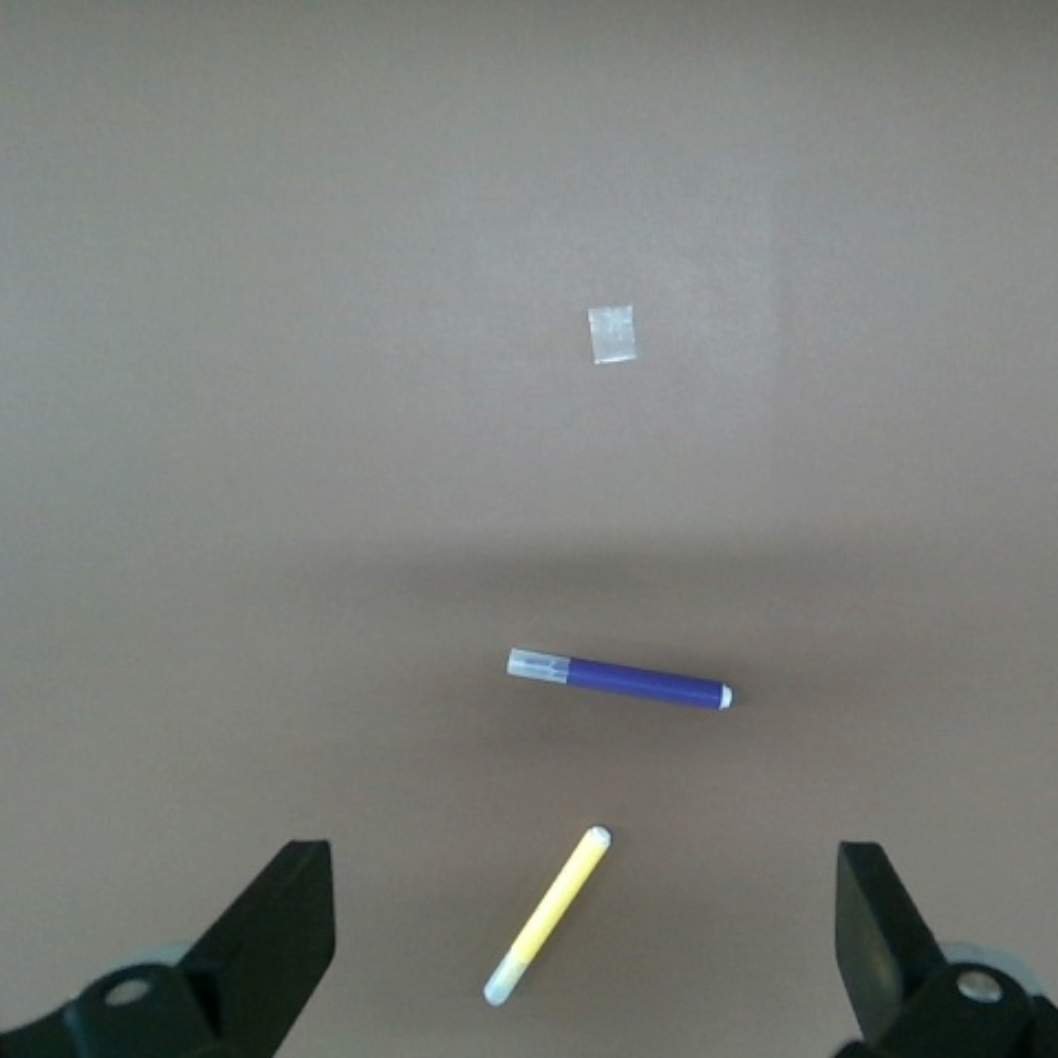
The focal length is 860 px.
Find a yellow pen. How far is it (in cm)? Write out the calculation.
Location: (545, 913)
Edges: (489, 1001), (604, 829)
Apparent span = √((604 - 489)² + (1001 - 829)²) = 207 px
True span ≈ 13.4 cm
Distance = focal length · true span / apparent span = 860 · 13.4 / 207 = 55.7 cm
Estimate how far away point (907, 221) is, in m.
0.474
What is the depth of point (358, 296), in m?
0.481
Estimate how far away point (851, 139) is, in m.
0.467
